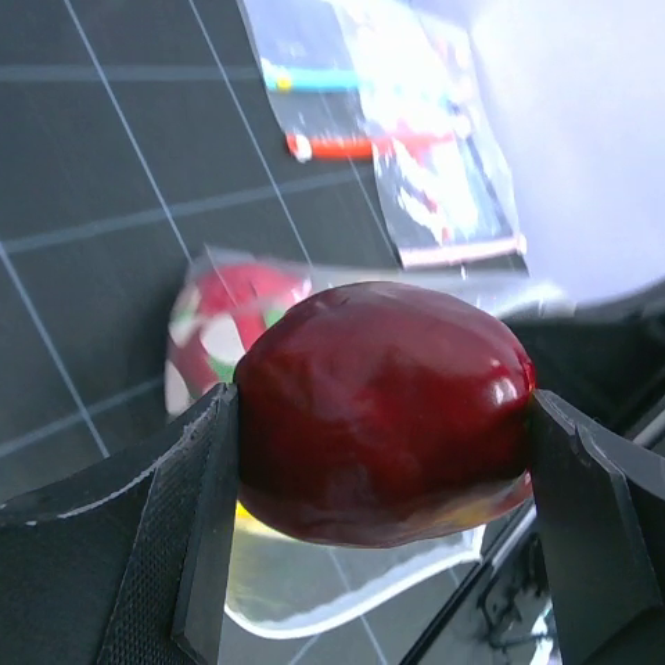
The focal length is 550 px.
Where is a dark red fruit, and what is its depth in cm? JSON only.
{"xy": [384, 395], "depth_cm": 12.1}
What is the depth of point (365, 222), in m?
0.535
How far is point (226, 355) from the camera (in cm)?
28.2
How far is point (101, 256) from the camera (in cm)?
35.2
